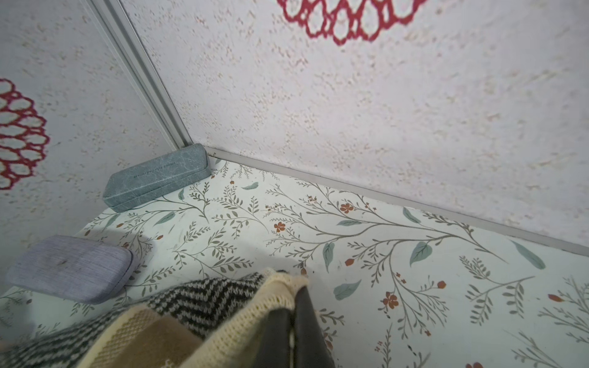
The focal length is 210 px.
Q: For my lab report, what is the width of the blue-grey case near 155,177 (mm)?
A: 68 mm
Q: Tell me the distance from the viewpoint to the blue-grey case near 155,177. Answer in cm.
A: 34.5 cm
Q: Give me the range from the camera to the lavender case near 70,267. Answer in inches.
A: 9.3 in
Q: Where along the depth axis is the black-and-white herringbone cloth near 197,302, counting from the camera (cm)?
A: 18.7 cm
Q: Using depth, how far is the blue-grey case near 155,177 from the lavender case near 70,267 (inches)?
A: 5.9 in
